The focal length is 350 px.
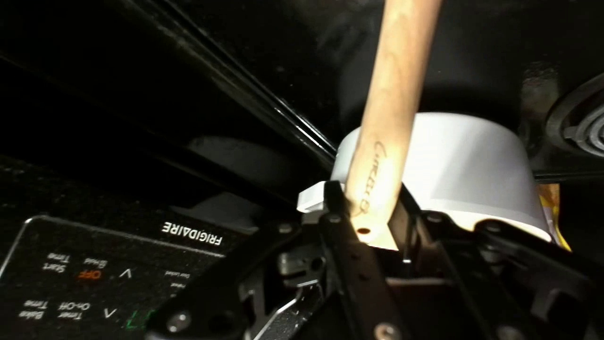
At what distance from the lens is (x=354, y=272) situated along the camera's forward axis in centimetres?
9.0

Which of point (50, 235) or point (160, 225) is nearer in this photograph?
point (50, 235)

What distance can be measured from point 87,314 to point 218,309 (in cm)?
20.4

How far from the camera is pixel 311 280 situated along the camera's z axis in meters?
0.12

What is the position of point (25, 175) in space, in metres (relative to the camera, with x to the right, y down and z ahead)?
(-0.155, 0.003, 0.192)

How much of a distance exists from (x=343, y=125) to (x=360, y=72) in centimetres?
11.4

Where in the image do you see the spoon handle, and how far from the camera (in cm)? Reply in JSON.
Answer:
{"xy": [396, 85], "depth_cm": 14.0}

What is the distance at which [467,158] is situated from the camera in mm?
321

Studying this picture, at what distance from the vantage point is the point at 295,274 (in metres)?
0.12

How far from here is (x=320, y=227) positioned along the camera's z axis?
123 mm

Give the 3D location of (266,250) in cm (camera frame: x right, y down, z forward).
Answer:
(-1.2, 2.4, 10.6)

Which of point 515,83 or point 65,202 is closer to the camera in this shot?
point 65,202

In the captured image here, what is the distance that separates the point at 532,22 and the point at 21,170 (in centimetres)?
34.3

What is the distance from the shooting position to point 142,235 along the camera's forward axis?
0.25 m

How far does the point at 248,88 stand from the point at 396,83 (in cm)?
24.3

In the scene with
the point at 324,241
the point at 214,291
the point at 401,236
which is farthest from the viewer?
the point at 401,236

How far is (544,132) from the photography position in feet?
1.28

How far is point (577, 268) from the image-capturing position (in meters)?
0.10
